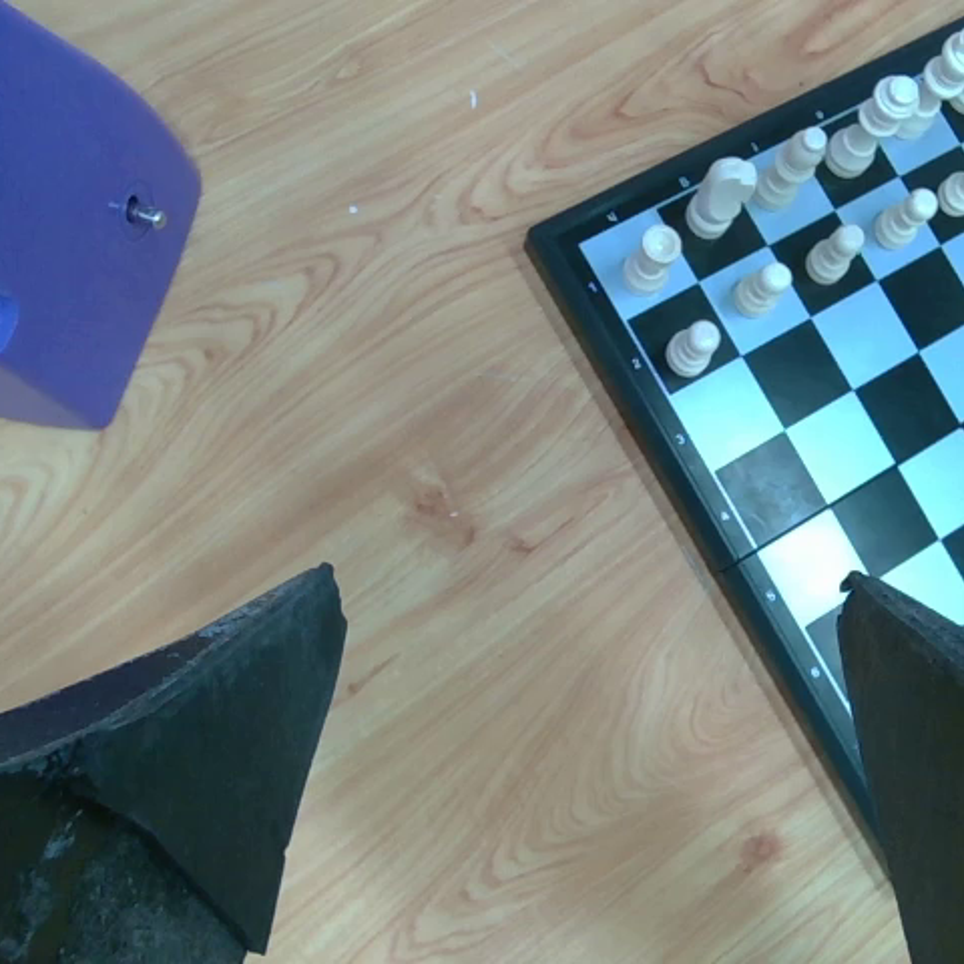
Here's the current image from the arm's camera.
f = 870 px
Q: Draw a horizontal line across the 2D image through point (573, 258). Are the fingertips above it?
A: No.
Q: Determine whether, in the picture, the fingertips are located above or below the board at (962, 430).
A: The fingertips appear below the board at (962, 430) in the picture.
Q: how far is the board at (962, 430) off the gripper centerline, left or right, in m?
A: Something like 0.140m right.
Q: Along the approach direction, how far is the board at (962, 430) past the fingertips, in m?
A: Approx. 0.146m.
